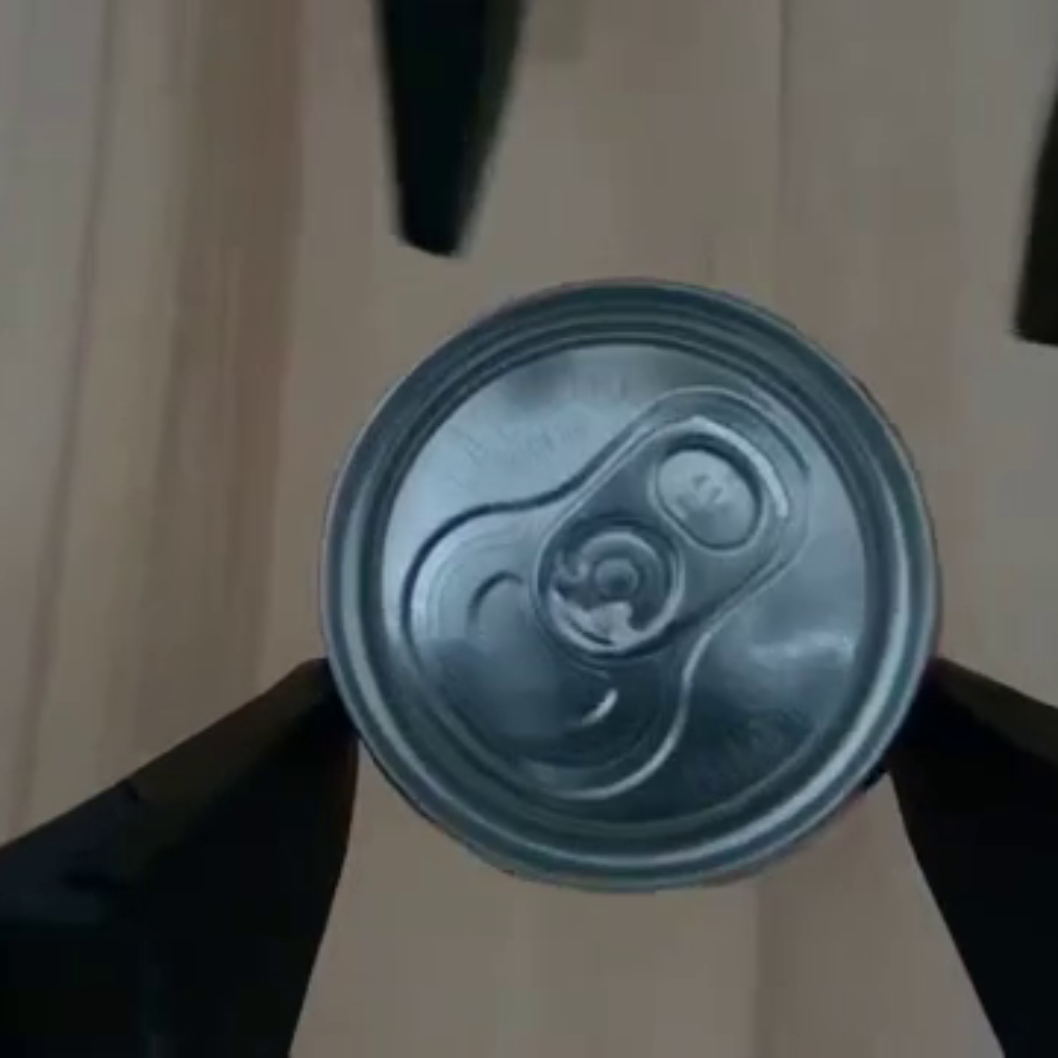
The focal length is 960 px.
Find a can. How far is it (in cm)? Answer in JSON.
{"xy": [627, 586], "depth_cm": 8.8}
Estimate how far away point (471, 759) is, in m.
0.087
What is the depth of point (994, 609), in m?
0.204
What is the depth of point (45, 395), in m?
0.221
